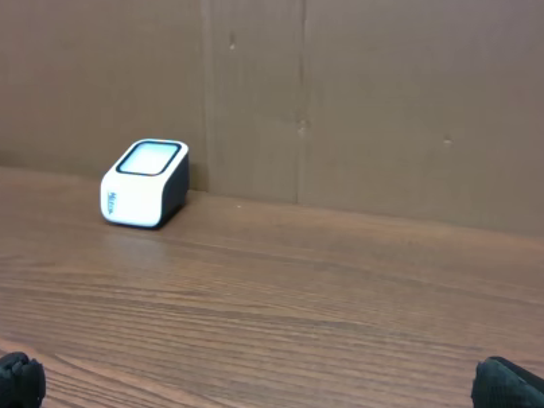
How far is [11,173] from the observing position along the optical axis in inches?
30.57

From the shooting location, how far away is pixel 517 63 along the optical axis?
0.51 metres

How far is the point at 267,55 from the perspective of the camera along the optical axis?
59.7cm

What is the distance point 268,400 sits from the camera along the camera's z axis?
319 mm

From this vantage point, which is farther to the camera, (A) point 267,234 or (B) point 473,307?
(A) point 267,234

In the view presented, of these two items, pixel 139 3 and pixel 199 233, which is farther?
pixel 139 3

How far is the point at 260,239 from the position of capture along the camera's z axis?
55.6cm

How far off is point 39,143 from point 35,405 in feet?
2.68

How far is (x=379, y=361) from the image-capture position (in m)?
0.36

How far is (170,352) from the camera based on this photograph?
1.196 feet

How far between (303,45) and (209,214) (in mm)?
261

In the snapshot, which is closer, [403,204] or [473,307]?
[473,307]

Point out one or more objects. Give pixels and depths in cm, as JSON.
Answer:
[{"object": "brown cardboard backdrop", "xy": [380, 86], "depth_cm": 56.6}]

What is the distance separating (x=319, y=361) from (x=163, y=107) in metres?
0.47

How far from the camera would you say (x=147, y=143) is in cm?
63.3

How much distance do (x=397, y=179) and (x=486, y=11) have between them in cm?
22.3

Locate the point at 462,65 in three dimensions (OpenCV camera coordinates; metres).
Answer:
(0.227, -0.165, 0.526)

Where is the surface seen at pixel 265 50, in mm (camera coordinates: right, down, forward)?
(-8, -206, 594)
